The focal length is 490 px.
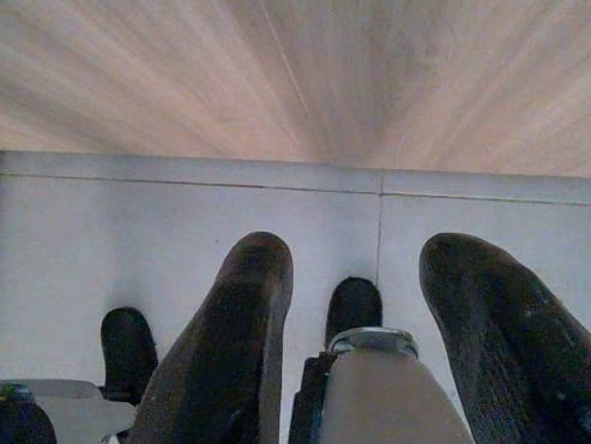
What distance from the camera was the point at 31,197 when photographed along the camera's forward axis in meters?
0.710

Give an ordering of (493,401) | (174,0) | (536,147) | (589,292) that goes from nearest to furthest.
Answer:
(493,401) < (174,0) < (536,147) < (589,292)

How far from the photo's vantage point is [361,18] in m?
0.219

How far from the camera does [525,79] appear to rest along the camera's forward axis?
0.274 metres

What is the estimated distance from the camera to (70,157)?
69.5cm

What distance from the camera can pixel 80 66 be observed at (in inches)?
12.42

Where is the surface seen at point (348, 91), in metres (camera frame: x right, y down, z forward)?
(0.036, -0.089, 0.325)

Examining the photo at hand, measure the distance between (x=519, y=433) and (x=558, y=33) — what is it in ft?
0.694

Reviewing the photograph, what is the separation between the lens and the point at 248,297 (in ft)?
0.234

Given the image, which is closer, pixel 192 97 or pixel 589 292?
pixel 192 97

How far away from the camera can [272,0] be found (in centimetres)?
20.9

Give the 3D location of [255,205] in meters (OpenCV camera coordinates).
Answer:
(-0.055, -0.023, 0.659)

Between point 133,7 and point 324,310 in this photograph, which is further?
point 324,310

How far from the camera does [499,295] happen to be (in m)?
0.071

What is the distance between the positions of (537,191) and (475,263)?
0.592 m

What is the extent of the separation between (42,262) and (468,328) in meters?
0.750

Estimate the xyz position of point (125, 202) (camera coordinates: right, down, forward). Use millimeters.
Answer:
(-243, -29, 685)

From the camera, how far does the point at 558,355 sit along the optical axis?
60 mm

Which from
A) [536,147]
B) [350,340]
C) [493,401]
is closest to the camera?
[493,401]

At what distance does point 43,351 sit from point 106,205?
23.5 cm

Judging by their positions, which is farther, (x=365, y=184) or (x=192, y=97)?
(x=365, y=184)

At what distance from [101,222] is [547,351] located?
705 mm

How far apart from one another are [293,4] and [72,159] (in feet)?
1.904
